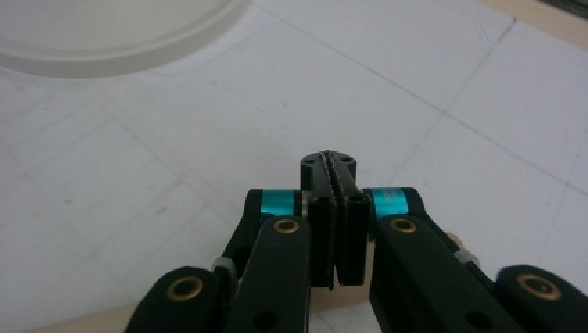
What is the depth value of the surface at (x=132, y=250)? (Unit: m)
Looks like 0.131 metres.
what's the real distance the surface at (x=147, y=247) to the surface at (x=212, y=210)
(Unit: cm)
Best guess: 3.2 centimetres.
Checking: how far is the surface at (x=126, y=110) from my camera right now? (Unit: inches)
It's roughly 6.7 inches from the lens.
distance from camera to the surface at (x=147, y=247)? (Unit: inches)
Close to 5.2 inches.
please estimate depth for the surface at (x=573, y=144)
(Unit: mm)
The camera is 171 millimetres from the surface at (x=573, y=144).
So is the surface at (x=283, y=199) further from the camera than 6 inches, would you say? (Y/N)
N.
